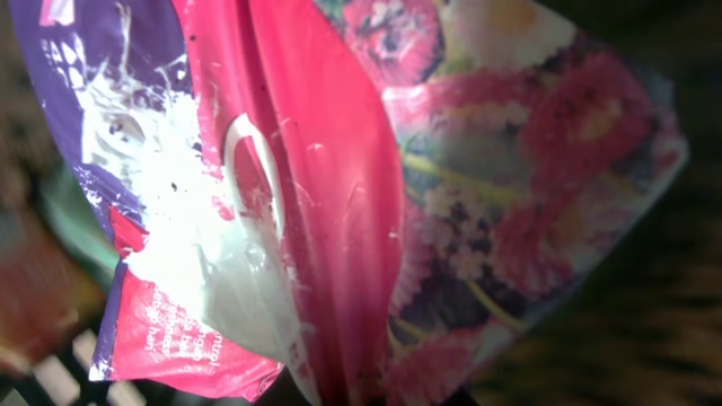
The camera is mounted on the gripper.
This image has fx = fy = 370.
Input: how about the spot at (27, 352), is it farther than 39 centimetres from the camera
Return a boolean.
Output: False
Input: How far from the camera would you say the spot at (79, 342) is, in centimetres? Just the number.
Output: 23
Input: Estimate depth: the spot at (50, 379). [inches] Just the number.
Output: 8
